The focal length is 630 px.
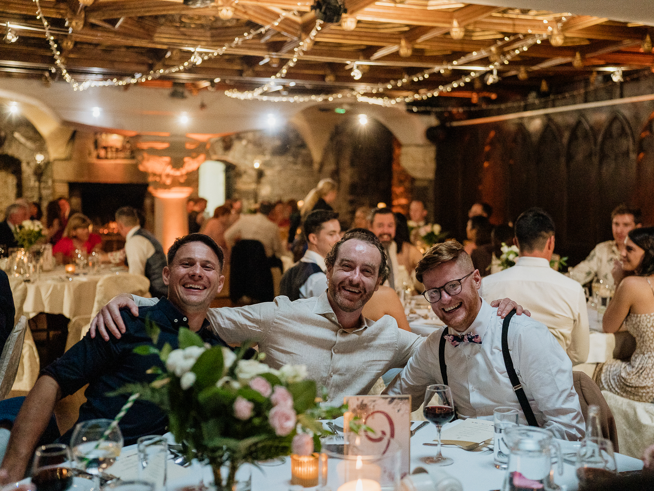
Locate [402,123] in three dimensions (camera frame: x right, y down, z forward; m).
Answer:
(1.38, -2.23, 11.44)

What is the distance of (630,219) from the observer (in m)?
5.60

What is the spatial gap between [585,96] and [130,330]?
791 cm

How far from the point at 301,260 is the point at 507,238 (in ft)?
7.12

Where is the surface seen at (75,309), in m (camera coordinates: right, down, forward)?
(-2.30, 0.58, 5.78)

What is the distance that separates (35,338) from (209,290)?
17.2ft

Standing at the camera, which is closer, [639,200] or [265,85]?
[639,200]

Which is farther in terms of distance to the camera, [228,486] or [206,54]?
[206,54]

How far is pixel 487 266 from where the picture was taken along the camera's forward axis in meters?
5.65

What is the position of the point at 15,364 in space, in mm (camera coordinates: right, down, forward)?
(-1456, 554, 2962)

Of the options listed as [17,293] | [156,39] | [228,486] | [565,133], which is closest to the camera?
[228,486]

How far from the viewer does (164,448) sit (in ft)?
4.35

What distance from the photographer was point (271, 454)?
123cm

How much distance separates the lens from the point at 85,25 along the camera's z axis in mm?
6364

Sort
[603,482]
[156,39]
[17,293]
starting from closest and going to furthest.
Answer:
[603,482], [17,293], [156,39]

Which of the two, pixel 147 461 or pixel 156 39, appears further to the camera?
pixel 156 39

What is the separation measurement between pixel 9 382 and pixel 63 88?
764cm

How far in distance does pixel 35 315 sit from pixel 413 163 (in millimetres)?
7506

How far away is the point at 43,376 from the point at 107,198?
1060 centimetres

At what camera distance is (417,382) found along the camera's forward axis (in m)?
2.36

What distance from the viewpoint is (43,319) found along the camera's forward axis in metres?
7.11

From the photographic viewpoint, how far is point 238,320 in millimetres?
2480

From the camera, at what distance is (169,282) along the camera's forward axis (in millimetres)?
2341
